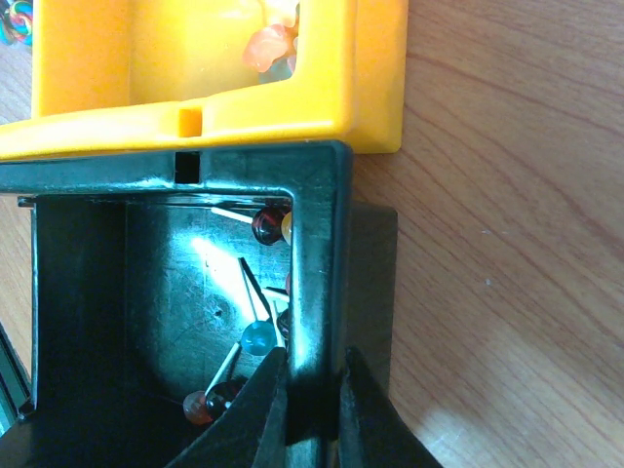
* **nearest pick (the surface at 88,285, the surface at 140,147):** the surface at 140,147
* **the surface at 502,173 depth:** 4.7 inches
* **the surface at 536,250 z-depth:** 4.5 inches
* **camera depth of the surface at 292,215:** 2.9 inches
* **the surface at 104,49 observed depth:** 7.4 inches
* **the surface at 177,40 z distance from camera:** 7.5 inches
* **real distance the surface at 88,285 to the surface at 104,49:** 4.6 inches
